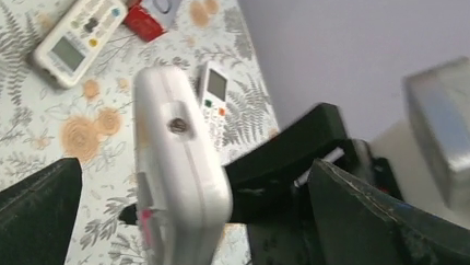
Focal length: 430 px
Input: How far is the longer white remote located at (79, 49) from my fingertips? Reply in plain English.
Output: Something like 30.9 cm.
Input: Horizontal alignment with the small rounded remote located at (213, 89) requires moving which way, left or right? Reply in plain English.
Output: right
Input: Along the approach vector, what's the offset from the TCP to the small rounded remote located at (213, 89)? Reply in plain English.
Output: Close to 31.6 cm.
